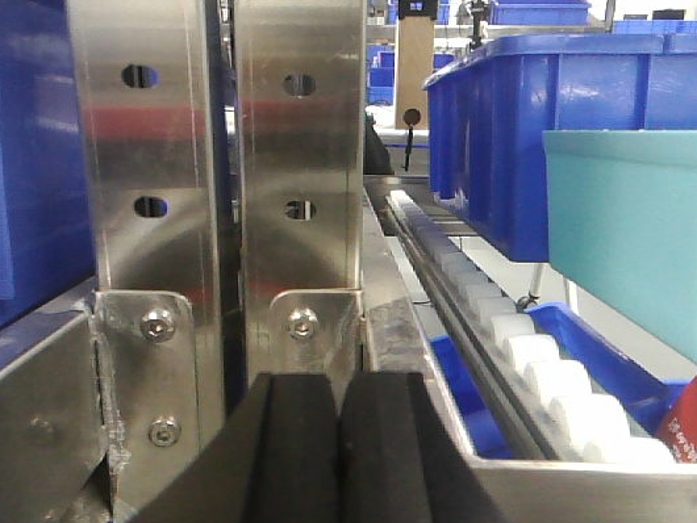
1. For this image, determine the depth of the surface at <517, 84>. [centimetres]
About 49.0 centimetres from the camera.
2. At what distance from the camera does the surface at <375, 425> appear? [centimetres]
Its depth is about 9.5 centimetres.
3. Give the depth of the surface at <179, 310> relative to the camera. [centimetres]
26.0 centimetres or so.
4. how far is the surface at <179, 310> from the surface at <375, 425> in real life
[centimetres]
Just about 18.0 centimetres.
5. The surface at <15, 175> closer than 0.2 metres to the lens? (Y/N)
N.
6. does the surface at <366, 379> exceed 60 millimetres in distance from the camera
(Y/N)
Y.
